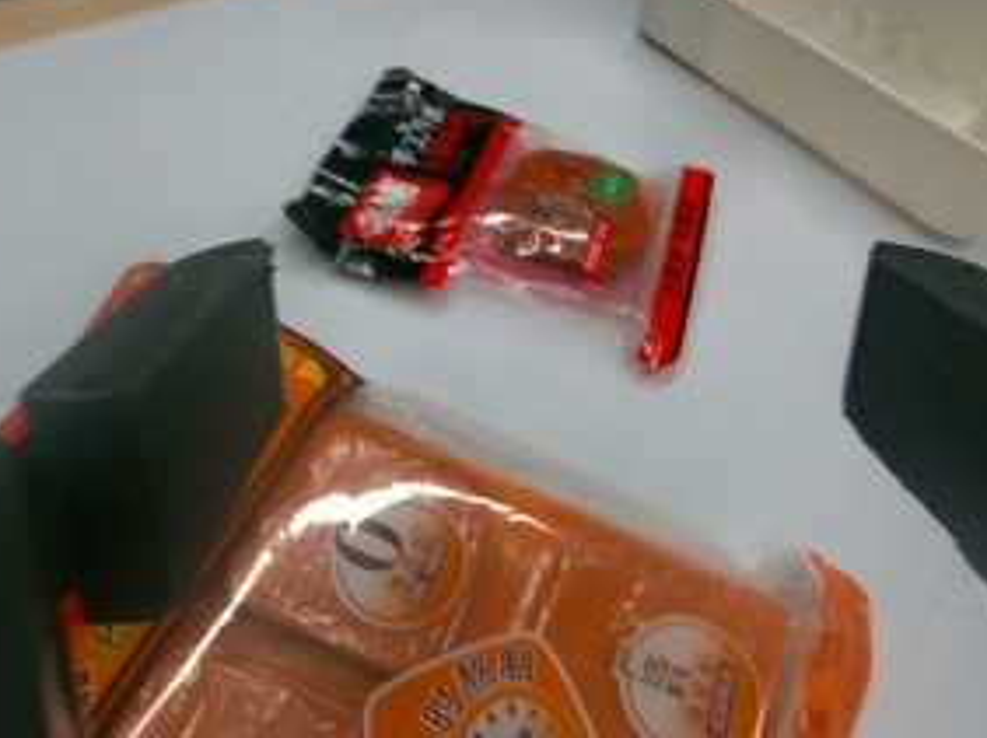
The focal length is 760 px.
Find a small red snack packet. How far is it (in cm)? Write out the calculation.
Location: (453, 190)
Endpoints: (328, 154), (694, 276)
Apparent size = sqrt((694 - 328)**2 + (276 - 154)**2) = 386 px
Actual size ~ 15.4 cm
Distance from the camera = focal length * actual size / apparent size = 760 * 15.4 / 386 = 30.3 cm
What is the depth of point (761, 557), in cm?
23.5
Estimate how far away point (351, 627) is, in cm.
18.7
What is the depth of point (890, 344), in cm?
9.1
